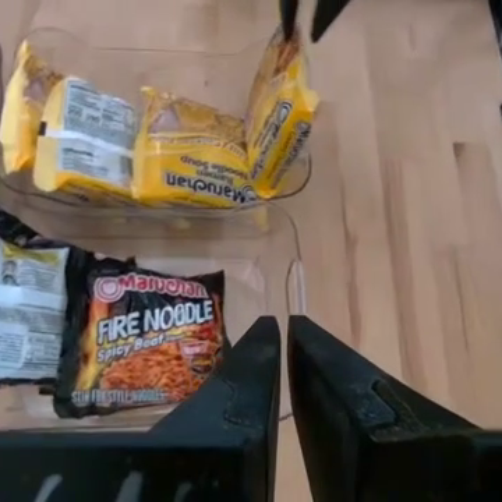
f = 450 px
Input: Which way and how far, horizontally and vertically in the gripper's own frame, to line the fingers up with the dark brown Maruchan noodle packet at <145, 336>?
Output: left 9.0 cm, then down 12.7 cm
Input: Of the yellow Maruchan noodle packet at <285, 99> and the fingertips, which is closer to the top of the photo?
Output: the yellow Maruchan noodle packet at <285, 99>
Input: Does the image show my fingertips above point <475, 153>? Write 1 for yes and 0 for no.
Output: 0
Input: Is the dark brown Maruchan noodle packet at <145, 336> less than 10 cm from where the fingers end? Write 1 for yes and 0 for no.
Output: 0
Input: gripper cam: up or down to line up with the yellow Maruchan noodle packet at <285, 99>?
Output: up
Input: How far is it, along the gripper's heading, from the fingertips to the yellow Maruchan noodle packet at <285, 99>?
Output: 28.0 cm
